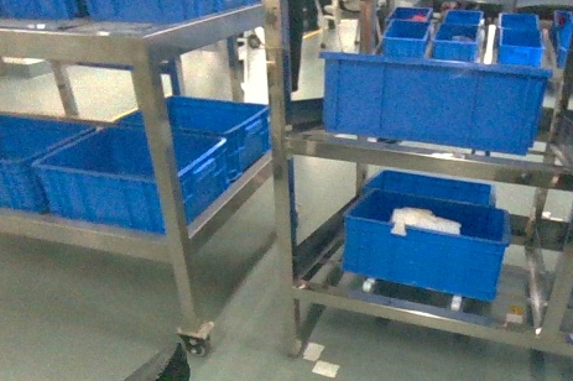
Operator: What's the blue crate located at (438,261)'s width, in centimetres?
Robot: 41 cm
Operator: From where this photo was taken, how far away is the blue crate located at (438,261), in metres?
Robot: 1.29 m
